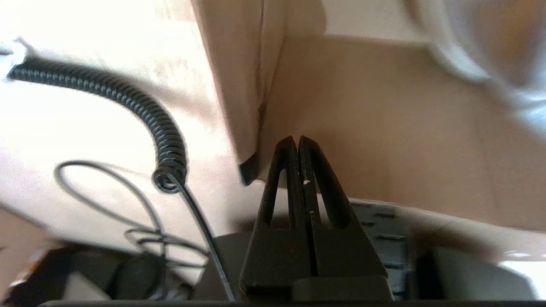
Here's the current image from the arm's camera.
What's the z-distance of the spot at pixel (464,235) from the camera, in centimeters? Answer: 36.8
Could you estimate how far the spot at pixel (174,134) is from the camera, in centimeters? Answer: 20.2
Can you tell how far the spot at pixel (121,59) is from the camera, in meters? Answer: 0.235
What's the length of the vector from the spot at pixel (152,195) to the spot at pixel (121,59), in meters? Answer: 0.297
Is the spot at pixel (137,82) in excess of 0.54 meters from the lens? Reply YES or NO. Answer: NO
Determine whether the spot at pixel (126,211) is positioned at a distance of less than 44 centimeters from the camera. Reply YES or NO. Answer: NO
